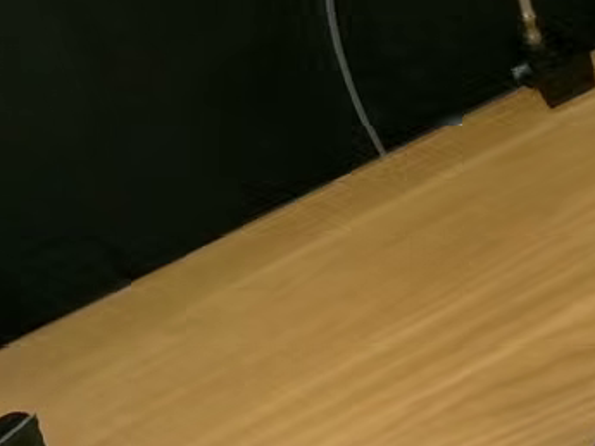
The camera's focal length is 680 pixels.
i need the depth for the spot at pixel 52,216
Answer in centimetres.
about 66.7 centimetres
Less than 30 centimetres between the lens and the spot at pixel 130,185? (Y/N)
N
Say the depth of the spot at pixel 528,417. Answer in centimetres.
about 36.0 centimetres
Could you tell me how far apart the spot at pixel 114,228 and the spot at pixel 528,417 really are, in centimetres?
about 46.0 centimetres
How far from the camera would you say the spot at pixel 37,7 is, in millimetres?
about 558 millimetres
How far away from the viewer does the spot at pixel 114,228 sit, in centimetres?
about 68.9 centimetres
